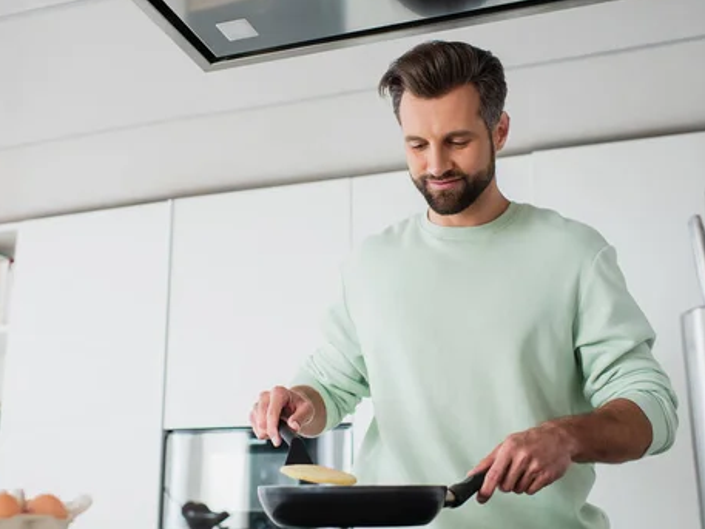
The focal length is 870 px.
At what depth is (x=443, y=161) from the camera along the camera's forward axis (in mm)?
1291

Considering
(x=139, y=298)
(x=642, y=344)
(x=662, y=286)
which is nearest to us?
(x=642, y=344)

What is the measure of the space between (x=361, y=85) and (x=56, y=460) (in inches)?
60.3

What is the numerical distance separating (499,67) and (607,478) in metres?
1.20

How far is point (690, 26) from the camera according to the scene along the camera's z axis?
1.81 meters

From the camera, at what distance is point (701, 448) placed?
2.85ft

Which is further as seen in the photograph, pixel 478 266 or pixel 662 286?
pixel 662 286

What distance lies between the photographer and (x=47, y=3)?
1663 millimetres

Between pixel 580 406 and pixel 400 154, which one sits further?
pixel 400 154

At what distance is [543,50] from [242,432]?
1349 millimetres

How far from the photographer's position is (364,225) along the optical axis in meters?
2.53

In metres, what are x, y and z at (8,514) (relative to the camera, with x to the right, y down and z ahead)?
(-0.33, 0.24, 0.81)

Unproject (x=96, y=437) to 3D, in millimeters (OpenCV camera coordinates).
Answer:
(-790, 533, 2646)

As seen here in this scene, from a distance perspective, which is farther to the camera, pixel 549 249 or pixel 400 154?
pixel 400 154

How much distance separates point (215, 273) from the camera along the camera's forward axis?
2656mm

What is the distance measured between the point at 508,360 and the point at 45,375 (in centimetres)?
197

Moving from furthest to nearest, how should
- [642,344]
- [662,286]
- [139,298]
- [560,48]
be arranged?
[139,298], [662,286], [560,48], [642,344]

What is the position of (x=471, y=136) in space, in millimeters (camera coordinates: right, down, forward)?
(176, -190, 1300)

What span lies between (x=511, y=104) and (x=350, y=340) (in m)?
0.98

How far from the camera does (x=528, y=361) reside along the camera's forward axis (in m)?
1.24

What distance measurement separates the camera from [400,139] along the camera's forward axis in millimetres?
2386

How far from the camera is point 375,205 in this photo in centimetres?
253

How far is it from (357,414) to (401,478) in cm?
112
